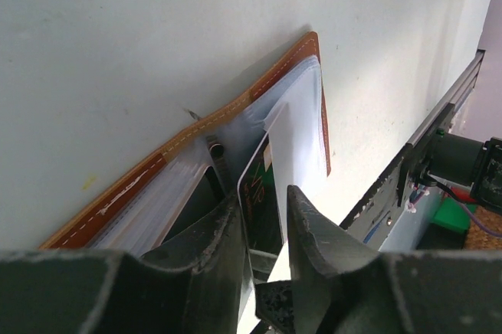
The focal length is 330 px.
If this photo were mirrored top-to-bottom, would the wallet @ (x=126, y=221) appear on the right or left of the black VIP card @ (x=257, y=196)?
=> left
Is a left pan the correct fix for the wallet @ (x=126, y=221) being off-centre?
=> yes
